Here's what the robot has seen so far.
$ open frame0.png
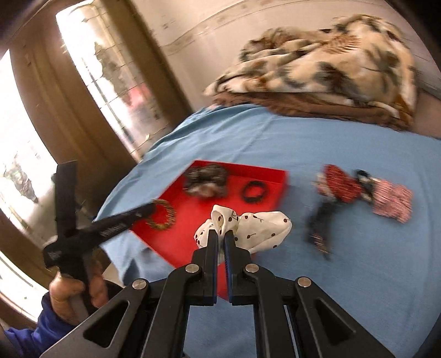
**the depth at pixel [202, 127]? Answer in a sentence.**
It's 26.9 in away.

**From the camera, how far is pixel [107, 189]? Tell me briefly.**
Looks like 35.5 in.

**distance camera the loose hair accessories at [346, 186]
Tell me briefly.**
Depth: 8.2 in.

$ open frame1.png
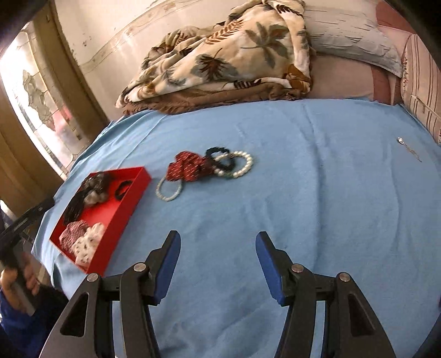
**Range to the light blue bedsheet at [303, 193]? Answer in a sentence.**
That's 8.7 in.

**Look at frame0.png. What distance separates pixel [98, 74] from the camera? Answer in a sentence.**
Its depth is about 26.1 in.

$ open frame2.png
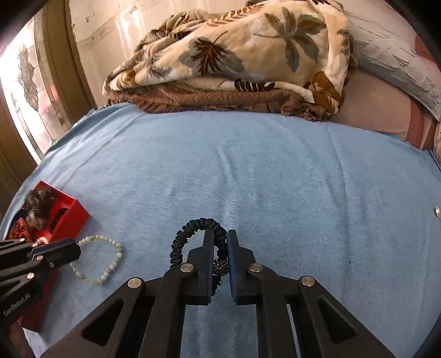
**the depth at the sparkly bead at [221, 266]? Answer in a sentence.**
I'd estimate 4.4 in.

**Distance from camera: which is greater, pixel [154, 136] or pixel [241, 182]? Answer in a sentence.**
Pixel [154, 136] is the farther one.

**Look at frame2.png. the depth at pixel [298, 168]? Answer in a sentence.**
It's about 8.1 in away.

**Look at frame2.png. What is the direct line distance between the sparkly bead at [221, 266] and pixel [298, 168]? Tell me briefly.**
Roughly 6.4 in in a straight line.

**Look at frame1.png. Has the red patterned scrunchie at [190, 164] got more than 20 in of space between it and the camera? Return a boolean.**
false

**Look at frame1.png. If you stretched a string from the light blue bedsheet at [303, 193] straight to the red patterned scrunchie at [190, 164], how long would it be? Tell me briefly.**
roughly 7.2 in

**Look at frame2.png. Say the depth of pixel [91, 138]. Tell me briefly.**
Approximately 15.8 in.

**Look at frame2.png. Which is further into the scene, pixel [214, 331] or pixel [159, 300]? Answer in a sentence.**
It's pixel [214, 331].

